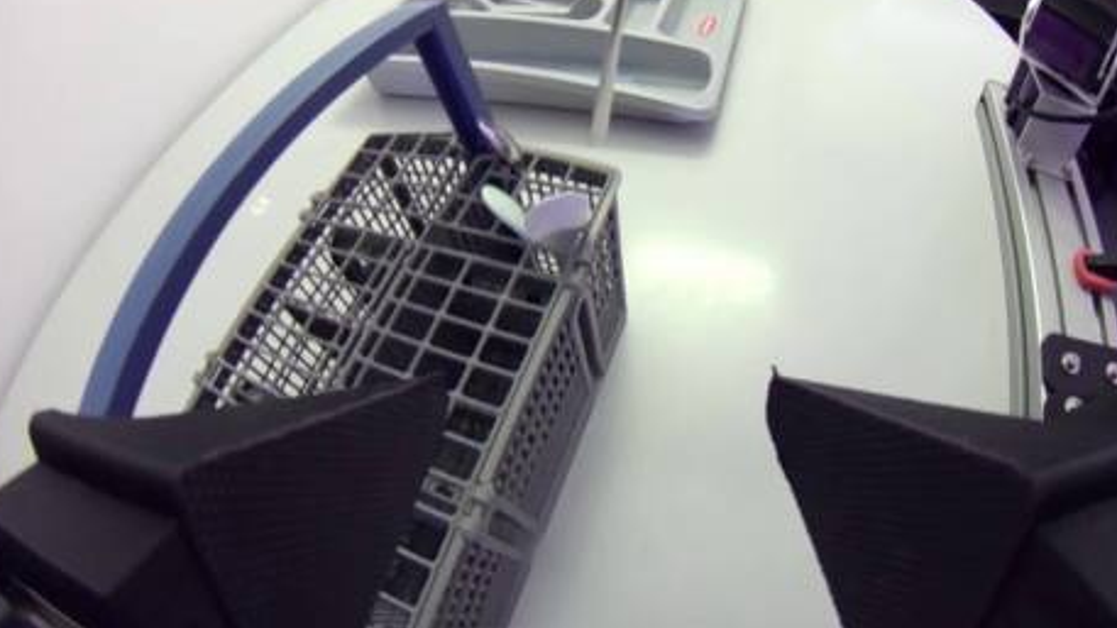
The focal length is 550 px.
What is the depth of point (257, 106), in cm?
55.5
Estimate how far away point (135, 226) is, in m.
0.454
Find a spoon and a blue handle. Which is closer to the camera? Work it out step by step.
Spoon: at (548, 226), depth ≈ 21.5 cm
Blue handle: at (419, 23), depth ≈ 18.7 cm
Depths: 18.7 < 21.5
Closer: blue handle
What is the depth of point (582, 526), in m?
0.264
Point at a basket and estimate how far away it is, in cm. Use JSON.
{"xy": [409, 292], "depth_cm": 21.6}
